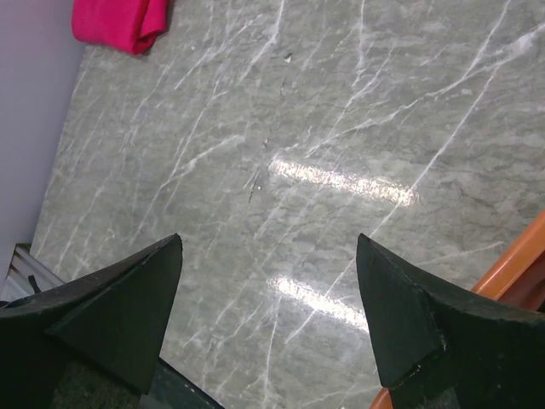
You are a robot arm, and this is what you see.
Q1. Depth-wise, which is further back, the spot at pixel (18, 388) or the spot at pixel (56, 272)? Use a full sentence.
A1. Of the spot at pixel (18, 388) and the spot at pixel (56, 272), the more remote from the camera is the spot at pixel (56, 272).

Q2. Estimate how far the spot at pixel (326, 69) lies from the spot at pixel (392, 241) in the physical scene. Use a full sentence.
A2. The direct distance between the spot at pixel (392, 241) and the spot at pixel (326, 69) works out to 7.9 inches.

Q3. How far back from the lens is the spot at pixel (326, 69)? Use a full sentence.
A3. Along the camera's viewing axis, the spot at pixel (326, 69) is 14.7 inches out.

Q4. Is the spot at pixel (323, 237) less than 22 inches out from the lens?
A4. Yes

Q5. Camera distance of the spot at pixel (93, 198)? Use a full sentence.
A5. The estimated depth of the spot at pixel (93, 198) from the camera is 22.8 inches.

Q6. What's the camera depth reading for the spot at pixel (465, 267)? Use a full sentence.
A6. The camera sees the spot at pixel (465, 267) at a depth of 10.9 inches.

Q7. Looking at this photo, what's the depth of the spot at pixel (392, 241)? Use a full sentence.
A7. Seen from the camera, the spot at pixel (392, 241) lies at a depth of 12.3 inches.

